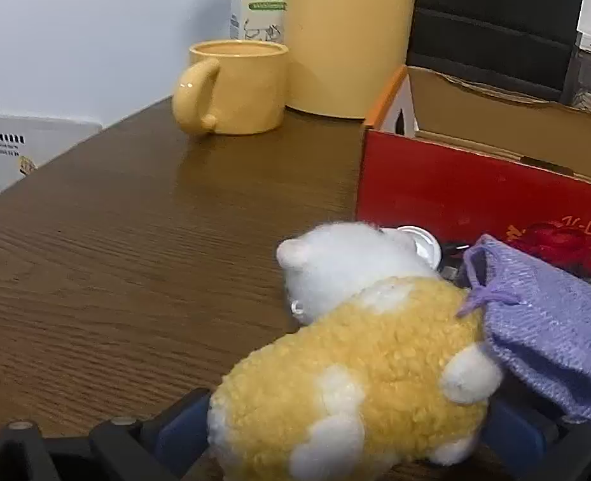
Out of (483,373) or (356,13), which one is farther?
(356,13)

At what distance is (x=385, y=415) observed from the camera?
0.117m

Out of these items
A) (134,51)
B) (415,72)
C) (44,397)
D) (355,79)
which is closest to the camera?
(44,397)

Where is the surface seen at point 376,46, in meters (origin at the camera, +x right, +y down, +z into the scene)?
(0.079, -0.202, 0.459)

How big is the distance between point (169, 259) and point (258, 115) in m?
0.216

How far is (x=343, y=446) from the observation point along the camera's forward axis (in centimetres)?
11.2

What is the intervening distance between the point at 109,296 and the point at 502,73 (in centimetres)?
53.6

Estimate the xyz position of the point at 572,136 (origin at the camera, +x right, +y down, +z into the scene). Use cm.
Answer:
(27.5, -11.1, 41.3)

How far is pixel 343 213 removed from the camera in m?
0.321

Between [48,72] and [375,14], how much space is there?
0.818 m

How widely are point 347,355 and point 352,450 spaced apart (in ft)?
0.085

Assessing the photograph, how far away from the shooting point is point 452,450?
0.396ft

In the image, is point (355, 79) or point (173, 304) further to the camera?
point (355, 79)

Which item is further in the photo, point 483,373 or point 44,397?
point 44,397

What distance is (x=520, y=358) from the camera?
0.120 meters

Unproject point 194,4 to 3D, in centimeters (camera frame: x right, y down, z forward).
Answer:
(-18.7, -41.6, 75.5)

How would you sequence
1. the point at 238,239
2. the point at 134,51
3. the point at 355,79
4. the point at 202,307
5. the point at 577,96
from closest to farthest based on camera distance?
the point at 202,307 < the point at 238,239 < the point at 355,79 < the point at 577,96 < the point at 134,51

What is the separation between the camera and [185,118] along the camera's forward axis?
38.4 centimetres

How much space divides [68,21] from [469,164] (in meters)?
0.941

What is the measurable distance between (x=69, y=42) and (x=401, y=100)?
0.815m

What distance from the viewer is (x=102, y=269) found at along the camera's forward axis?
0.255 meters

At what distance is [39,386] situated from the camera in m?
0.182

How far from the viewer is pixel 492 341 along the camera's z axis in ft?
0.400
